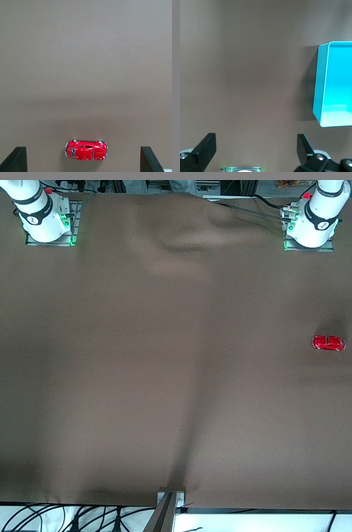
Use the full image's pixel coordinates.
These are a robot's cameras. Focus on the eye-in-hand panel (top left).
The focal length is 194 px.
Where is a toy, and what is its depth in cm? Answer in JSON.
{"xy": [85, 149], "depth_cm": 50.0}
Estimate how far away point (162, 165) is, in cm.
54.8
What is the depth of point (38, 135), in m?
0.523
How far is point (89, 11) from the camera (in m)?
0.503
